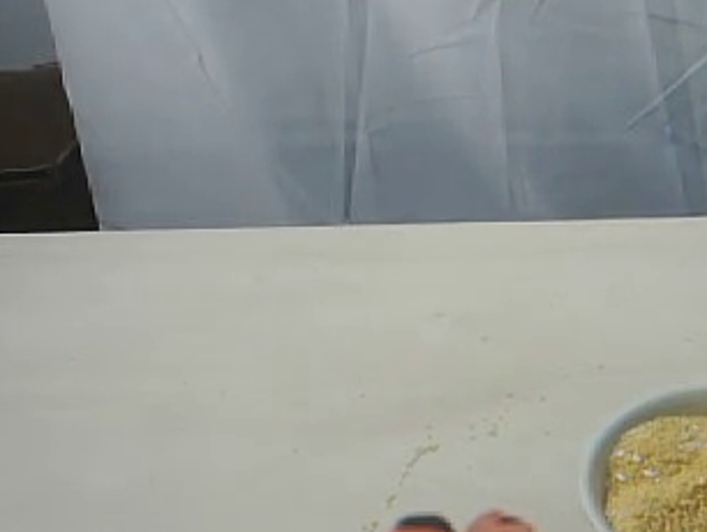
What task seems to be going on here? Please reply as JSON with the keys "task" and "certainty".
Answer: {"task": "possibly scooping or moving a grainy material to or from a bowl", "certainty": "low"}
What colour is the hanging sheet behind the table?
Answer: Bluish grey
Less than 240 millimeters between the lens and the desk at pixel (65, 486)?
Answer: nope
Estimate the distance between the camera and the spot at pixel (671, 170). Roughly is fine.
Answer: approx. 829 millimeters
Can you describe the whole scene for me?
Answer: A pale, flat tabletop fills the lower part of the view, with a bowl of yellowish grainy material partly visible at the right and some crumbs scattered on the surface. Behind the table hangs a creased, bluish-grey sheet, with something dark brown at the left. The tips of what look like the gripper's fingers poke in at the bottom edge.
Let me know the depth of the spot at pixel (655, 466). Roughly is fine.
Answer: approx. 409 millimeters
